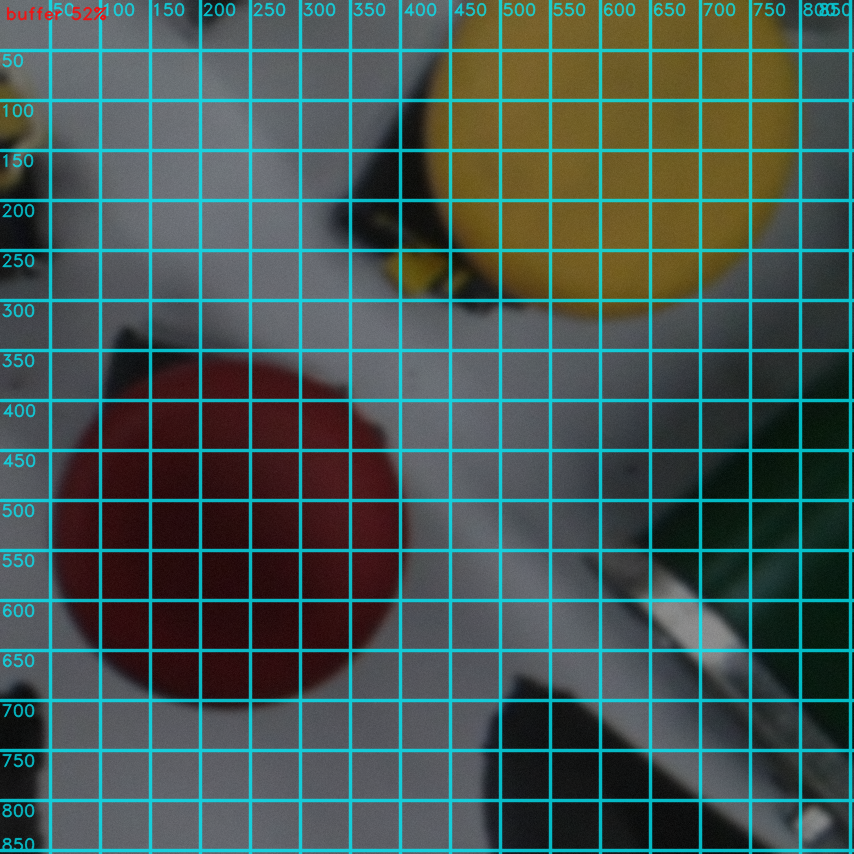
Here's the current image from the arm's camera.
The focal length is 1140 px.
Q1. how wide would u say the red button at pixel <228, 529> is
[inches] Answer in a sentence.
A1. The red button at pixel <228, 529> is approximately 1.5 in in width.

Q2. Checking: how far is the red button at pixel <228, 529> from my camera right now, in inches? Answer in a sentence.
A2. The red button at pixel <228, 529> appears at a camera distance of 4.7 in.

